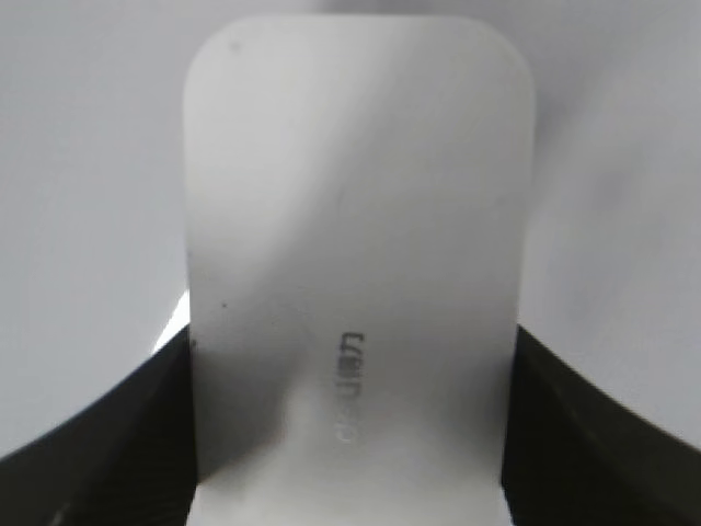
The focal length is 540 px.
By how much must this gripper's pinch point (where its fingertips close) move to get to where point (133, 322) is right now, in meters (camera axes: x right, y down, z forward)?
(-0.086, 0.006, 0.092)

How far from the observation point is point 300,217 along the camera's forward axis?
0.097 m

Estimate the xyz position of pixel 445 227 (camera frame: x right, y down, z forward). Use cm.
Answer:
(1.7, -0.3, 9.7)

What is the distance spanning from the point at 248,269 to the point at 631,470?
0.219ft

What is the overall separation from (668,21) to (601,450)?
18.4 centimetres

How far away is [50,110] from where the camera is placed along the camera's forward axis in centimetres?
19.6

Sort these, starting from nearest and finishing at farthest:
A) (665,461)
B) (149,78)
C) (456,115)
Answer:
(665,461)
(456,115)
(149,78)

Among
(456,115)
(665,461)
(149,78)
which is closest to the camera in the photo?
(665,461)

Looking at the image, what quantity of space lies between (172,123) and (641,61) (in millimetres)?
174

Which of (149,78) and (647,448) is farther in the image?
(149,78)

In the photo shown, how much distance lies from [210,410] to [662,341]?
0.193 m

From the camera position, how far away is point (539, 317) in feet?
0.716

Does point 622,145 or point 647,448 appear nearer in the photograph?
point 647,448

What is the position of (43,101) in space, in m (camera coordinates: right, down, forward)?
(-0.112, -0.051, 0.195)

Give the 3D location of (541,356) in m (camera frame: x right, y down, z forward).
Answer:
(0.034, 0.021, 0.099)

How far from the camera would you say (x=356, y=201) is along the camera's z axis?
0.097 metres

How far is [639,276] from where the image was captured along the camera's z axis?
0.216 m

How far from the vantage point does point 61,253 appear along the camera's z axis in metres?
0.207

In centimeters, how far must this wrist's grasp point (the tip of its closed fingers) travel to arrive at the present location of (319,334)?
2.2

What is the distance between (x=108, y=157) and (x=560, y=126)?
0.553ft

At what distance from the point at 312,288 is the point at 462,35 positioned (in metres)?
0.052

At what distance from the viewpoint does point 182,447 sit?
0.096 m

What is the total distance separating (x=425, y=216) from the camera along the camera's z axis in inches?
3.82

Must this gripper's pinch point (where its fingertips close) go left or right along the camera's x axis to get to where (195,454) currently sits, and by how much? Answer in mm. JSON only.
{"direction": "left", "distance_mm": 29}

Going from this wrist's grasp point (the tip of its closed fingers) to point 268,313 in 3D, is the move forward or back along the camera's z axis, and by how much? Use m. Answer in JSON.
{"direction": "back", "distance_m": 0.021}

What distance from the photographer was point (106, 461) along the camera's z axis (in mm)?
69

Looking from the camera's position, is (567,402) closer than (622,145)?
Yes
